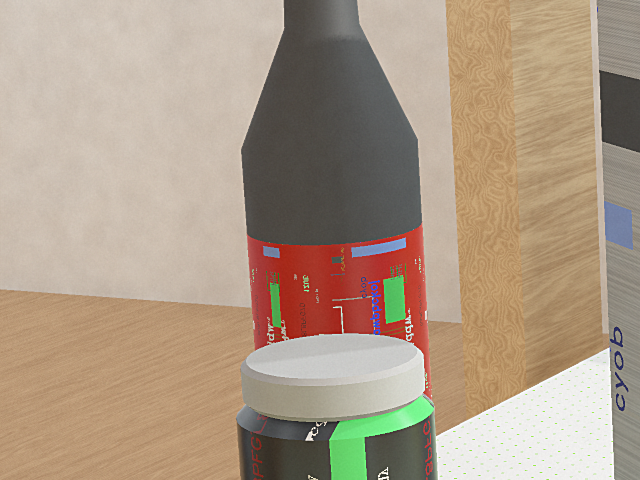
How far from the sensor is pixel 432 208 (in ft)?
14.473

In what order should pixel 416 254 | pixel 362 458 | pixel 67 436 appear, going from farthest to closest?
pixel 67 436 → pixel 416 254 → pixel 362 458

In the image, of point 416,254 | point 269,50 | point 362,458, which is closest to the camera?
point 362,458

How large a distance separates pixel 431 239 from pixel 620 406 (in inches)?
140.44

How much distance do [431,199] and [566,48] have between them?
103.2 centimetres

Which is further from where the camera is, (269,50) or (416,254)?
(269,50)

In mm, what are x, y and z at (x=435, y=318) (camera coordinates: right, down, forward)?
(230, 156, 4460)

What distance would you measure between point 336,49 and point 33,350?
11.667ft

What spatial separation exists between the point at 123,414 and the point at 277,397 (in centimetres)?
321.6

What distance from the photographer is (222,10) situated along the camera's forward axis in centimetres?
455.6

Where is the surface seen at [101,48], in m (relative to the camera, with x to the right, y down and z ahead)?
(-0.461, -0.404, 4.724)

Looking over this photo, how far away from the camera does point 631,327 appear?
0.844m

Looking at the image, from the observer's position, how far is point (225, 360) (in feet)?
13.981

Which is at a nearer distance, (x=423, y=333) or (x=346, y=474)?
(x=346, y=474)

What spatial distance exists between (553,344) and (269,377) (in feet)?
8.907

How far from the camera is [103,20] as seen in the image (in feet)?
15.441

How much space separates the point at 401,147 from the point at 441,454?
0.818 ft

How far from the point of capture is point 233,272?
4.677 meters

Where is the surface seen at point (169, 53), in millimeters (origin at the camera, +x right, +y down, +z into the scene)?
(-312, -386, 4642)

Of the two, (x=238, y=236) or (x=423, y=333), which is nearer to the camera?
(x=423, y=333)

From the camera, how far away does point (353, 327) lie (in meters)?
0.939

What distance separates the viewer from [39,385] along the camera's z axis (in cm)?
416.7

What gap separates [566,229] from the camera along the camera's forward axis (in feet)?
11.316
